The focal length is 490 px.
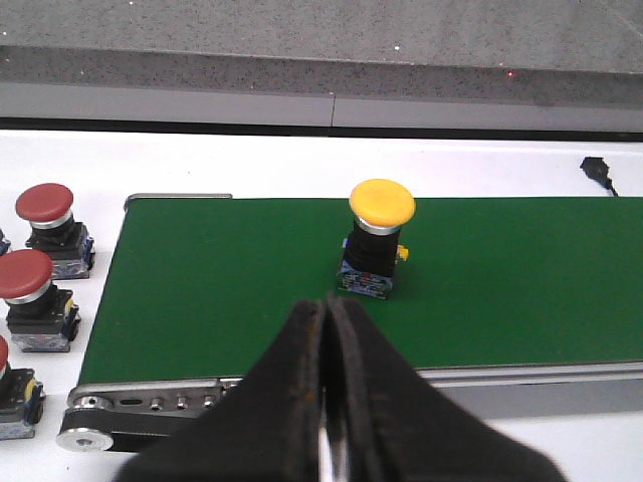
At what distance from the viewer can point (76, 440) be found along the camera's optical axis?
25.5 centimetres

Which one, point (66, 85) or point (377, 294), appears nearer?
point (377, 294)

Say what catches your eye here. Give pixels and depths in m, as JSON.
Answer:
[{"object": "yellow button", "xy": [379, 238], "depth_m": 0.289}]

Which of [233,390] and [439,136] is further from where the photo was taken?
[439,136]

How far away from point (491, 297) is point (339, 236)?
11.3cm

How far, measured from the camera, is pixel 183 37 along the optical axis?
0.504m

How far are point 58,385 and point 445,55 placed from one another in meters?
0.462

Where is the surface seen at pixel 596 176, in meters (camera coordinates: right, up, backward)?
(0.300, 0.047, -0.544)

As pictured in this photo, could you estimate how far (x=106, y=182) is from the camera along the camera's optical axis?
1.585 ft

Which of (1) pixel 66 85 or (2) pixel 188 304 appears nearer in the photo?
(2) pixel 188 304

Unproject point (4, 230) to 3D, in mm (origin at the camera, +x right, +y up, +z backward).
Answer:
(-275, -10, -429)

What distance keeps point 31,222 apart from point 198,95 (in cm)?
23.3

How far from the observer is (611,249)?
0.371m

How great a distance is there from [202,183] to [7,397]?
10.06 inches

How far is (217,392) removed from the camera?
275mm

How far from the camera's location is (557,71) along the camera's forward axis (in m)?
0.527

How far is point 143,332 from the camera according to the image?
0.293 m

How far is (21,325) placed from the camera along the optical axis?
0.329 m
